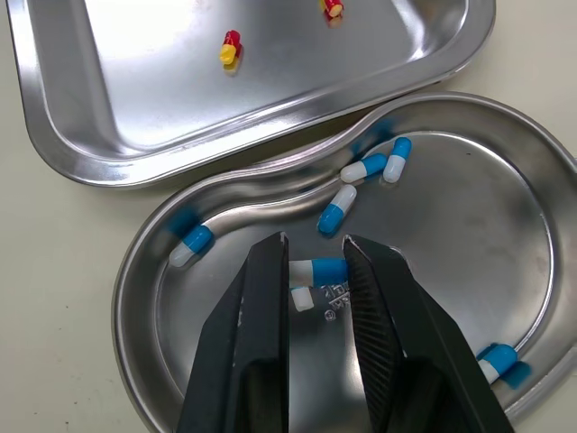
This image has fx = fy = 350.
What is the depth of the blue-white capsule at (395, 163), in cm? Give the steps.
Real size ≈ 2.1 cm
Endpoints: (389, 181), (406, 137)
Size in the image = sqrt((406 - 389)^2 + (181 - 137)^2) = 47 px
Distance from the camera = focal length * real size / size in the image = 350 * 2.1 / 47 = 15.6 cm
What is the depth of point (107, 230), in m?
0.15
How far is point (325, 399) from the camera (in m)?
0.13
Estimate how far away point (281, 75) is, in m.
0.18
